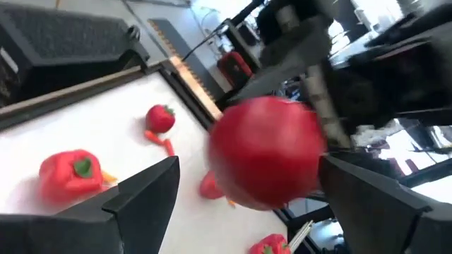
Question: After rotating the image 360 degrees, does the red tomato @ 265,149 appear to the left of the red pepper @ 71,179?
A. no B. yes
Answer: A.

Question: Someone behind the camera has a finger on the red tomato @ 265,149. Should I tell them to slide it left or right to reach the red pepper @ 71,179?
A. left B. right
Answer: A.

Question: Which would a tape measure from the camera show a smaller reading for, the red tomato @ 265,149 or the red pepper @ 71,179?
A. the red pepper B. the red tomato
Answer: B.

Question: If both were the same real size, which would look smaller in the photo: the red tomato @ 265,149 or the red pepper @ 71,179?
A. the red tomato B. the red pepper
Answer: B.

